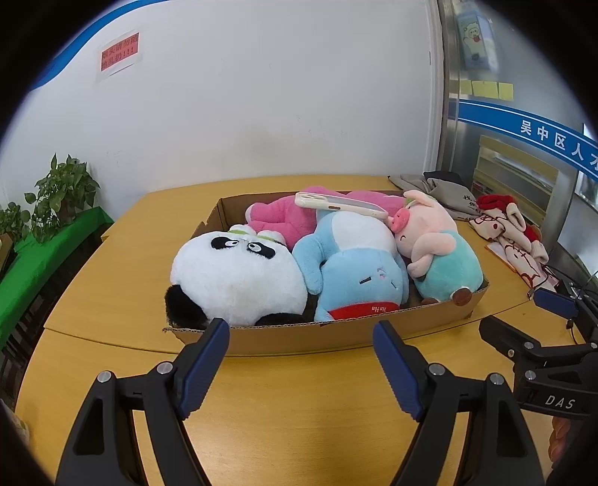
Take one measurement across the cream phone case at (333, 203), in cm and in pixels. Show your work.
Actual size ≈ 14.4 cm
Edges: (294, 197), (388, 213)
Size in the image = √((388 - 294)² + (213 - 197)²) = 95 px
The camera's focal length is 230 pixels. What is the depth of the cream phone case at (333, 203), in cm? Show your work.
Distance = focal length × actual size / size in the image = 230 × 14.4 / 95 = 34.9 cm
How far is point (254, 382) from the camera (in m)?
0.245
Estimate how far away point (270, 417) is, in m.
0.209
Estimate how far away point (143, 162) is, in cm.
77.3
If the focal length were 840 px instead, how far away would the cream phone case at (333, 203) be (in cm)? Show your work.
Distance = focal length × actual size / size in the image = 840 × 14.4 / 95 = 127.3 cm
